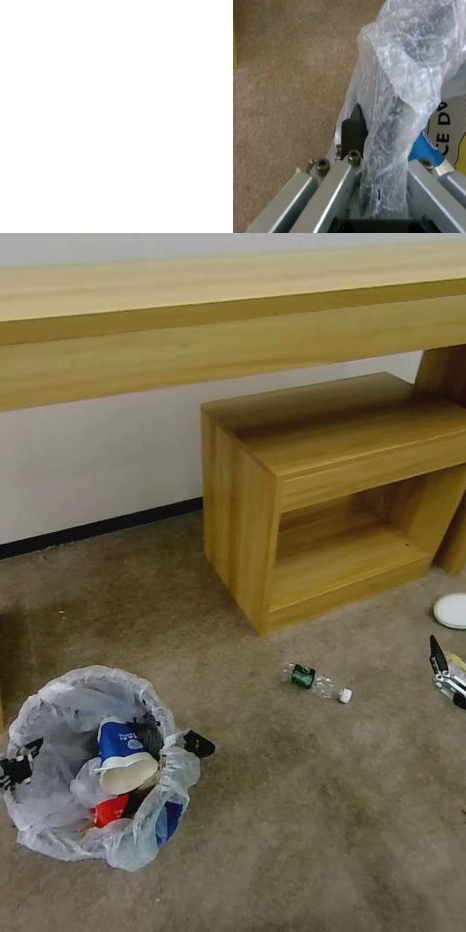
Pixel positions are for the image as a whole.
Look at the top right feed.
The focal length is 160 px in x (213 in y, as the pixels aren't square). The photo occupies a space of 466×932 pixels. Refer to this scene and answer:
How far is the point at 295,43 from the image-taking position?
436 millimetres

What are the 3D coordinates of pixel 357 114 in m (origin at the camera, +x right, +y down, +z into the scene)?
(0.006, -0.001, 0.125)

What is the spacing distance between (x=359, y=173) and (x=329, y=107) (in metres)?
0.323

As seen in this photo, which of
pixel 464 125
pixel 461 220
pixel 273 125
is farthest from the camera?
pixel 273 125

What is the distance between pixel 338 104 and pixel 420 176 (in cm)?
34.9

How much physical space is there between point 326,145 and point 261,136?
0.146 m

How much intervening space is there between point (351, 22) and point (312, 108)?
10.67 inches

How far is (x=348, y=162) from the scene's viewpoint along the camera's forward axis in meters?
0.100

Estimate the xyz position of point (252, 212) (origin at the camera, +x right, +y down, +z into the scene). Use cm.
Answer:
(-19.2, 14.3, 30.5)

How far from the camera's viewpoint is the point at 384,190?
9.0cm

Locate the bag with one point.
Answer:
(400, 107)

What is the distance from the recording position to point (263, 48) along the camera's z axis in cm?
40.8

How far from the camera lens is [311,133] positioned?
37.8cm

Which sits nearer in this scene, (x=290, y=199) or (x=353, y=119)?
(x=290, y=199)

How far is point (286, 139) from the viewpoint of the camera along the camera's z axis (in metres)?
0.357

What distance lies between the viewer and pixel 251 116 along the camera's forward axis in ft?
1.167

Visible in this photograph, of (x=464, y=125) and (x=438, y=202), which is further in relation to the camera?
(x=464, y=125)

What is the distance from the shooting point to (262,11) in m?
0.438
